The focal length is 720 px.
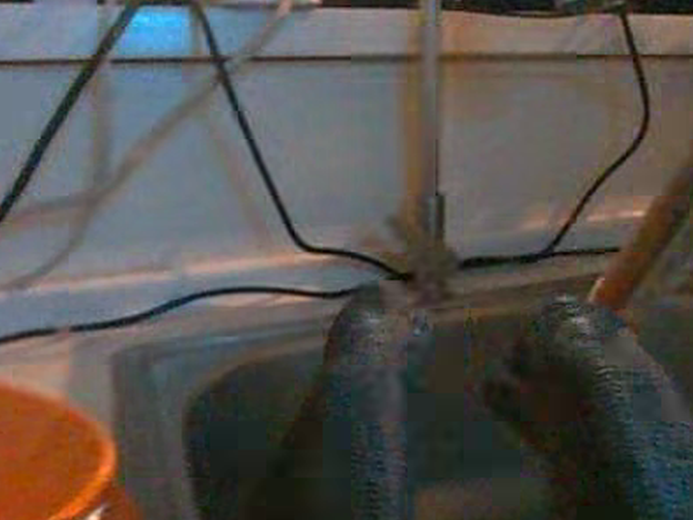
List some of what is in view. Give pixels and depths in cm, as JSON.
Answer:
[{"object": "faucet", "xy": [432, 67], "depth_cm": 55.3}]

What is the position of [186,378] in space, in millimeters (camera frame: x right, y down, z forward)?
(-104, 78, 476)

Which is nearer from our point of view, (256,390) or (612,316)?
(612,316)

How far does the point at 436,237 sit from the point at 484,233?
13.4 cm

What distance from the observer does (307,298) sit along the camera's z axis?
0.604m

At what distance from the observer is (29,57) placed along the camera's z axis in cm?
49.5

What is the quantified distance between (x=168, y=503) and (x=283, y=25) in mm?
355

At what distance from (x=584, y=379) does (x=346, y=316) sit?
3.5 cm

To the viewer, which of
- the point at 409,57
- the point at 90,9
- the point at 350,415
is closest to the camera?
the point at 350,415

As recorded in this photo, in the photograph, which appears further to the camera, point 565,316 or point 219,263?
point 219,263

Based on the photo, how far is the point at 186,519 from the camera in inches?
12.77

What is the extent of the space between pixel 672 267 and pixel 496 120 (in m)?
0.533

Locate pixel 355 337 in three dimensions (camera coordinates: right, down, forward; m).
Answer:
(0.001, 0.010, 0.088)

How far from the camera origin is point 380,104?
0.599 meters

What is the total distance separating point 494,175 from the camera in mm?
662

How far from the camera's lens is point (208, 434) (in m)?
0.453

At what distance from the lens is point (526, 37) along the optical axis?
2.007ft

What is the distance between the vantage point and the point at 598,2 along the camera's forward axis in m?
0.390
